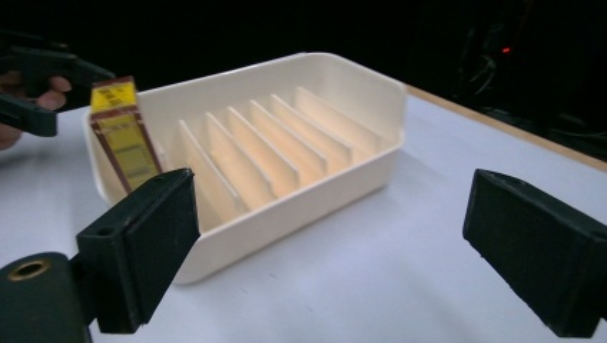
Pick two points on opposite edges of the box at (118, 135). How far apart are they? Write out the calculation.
True size ≈ 2.3 cm
Edge pixels: (99, 142), (144, 128)
Apparent size = √((144 - 99)² + (142 - 128)²) = 47 px
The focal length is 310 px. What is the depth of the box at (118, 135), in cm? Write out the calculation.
Depth = focal length × true size / apparent size = 310 × 2.3 / 47 = 15.2 cm
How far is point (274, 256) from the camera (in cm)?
23.8
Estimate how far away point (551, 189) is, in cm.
29.0
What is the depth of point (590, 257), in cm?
6.1
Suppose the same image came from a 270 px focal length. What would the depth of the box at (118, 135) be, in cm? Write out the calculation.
Depth = focal length × true size / apparent size = 270 × 2.3 / 47 = 13.2 cm
